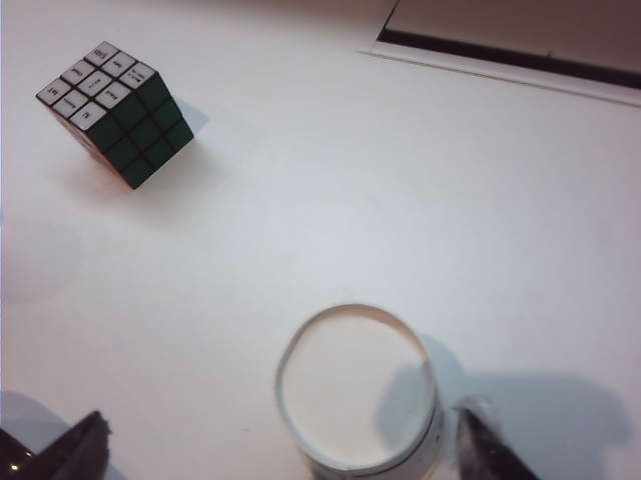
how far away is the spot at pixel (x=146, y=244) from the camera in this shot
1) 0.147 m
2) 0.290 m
2)
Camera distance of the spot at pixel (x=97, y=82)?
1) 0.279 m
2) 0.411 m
1)
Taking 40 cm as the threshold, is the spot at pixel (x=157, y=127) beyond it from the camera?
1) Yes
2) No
2)
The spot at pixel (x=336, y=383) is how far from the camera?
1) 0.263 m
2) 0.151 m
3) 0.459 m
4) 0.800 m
2)
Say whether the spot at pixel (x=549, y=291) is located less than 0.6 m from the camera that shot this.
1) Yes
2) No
1)
